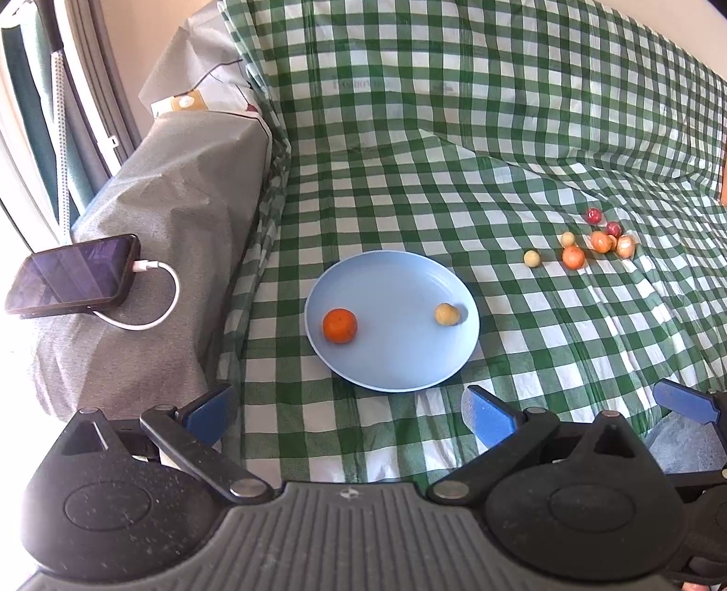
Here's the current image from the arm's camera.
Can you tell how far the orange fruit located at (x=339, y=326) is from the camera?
36.8 centimetres
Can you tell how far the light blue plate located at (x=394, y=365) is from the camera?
36.6 centimetres
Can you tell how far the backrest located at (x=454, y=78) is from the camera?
57.0 centimetres
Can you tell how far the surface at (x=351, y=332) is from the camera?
37.2 centimetres
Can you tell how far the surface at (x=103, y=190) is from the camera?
32.6 centimetres
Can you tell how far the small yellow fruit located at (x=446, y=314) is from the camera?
38.5 centimetres
